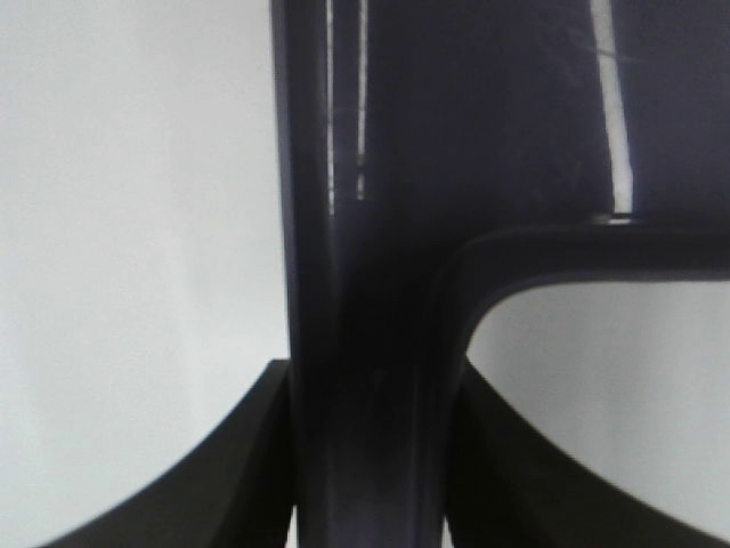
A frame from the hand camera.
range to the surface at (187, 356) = 20.0 centimetres
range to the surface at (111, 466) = 21.7 centimetres
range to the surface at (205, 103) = 17.4 centimetres
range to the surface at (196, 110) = 17.4 centimetres
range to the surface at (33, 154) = 18.3 centimetres
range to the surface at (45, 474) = 22.2 centimetres
